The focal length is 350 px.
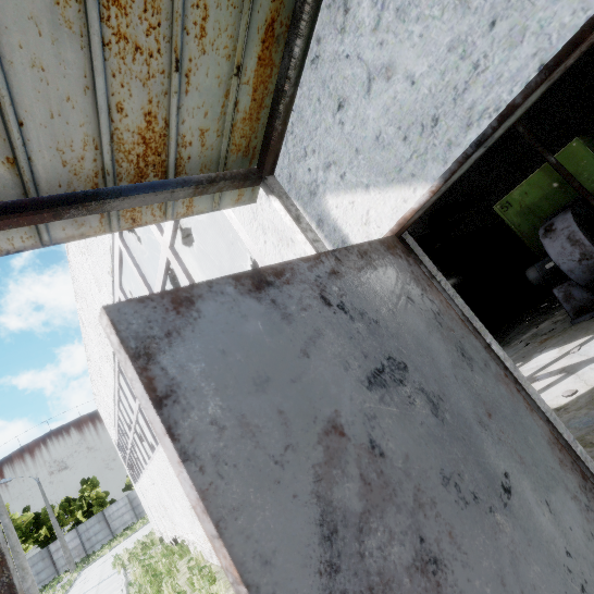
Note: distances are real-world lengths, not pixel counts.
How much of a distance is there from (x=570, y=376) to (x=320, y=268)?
5.46 m

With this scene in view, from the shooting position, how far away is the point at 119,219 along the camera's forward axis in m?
1.53

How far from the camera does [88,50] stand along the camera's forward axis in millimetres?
1036

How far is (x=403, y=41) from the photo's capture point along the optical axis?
119 cm

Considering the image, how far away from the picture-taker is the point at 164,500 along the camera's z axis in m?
10.5

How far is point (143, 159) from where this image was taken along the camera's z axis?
1.40m

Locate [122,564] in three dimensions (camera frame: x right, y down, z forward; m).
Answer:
(-7.41, 11.32, 14.77)

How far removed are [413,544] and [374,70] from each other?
1.47 m

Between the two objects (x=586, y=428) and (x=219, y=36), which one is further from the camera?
(x=586, y=428)

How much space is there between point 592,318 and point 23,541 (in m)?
56.5

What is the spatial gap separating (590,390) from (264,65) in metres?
5.02

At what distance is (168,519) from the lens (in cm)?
1150

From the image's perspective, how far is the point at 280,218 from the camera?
200 centimetres

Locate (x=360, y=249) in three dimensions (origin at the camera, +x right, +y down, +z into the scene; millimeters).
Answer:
(228, -170, 1248)

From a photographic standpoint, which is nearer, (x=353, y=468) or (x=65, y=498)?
(x=353, y=468)

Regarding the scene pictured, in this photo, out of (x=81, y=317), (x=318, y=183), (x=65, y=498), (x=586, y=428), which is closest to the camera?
(x=318, y=183)

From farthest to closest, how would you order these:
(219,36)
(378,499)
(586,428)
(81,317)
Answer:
(81,317), (586,428), (219,36), (378,499)

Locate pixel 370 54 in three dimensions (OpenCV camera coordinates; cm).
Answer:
(27, -90, 129)

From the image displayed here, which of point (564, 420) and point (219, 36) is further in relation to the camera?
point (564, 420)

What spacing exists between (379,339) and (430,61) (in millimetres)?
935

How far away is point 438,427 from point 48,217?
4.77 feet

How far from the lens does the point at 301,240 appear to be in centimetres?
172

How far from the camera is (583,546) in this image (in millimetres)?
990
